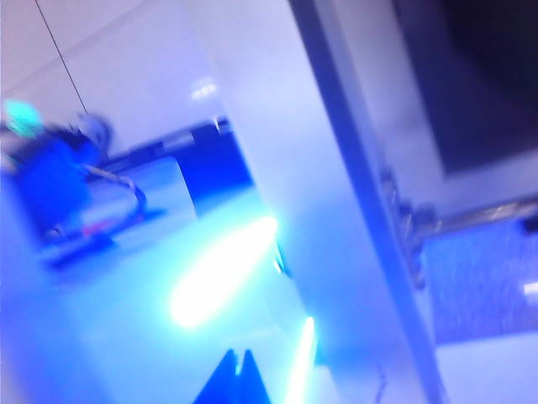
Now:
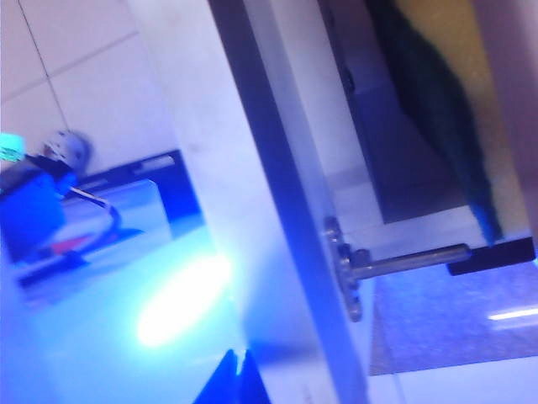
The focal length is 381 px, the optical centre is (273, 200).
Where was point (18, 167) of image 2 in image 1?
[33, 135]
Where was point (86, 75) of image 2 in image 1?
[99, 53]
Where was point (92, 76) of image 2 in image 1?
[105, 53]
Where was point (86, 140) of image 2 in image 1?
[105, 122]
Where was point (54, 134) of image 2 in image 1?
[72, 116]
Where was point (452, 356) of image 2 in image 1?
[489, 324]
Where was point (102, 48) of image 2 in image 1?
[113, 23]
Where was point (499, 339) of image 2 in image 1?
out of view
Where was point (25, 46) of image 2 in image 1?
[37, 27]
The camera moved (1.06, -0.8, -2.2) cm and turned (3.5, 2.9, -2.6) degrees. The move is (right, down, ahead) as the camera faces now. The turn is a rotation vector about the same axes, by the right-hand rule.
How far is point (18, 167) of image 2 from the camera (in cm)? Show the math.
In image 1: (33, 135)
Lens distortion: small
Without the rotation = (33, 135) rotated by (-3.5, -2.9, 2.6) degrees = (10, 145)
Parallax in y = 145 - 167 = -22 px
Pixels from centre = 145 - 200 = -55 px
Depth = (focal length × move down - pixels from centre × move ahead) / parallax = (381 × (-0.8) - (-55) × (-2.2)) / (-22) = (-304.8 - 121) / (-22) = -425.8 / (-22) = 19.4 cm
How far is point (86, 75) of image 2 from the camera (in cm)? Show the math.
In image 1: (99, 53)
Lens distortion: small
Without the rotation = (99, 53) rotated by (-3.5, -2.9, 2.6) degrees = (86, 68)
Parallax in y = 68 - 75 = -7 px, too small to triangulate
Depth by eye ≈ 88.6 cm
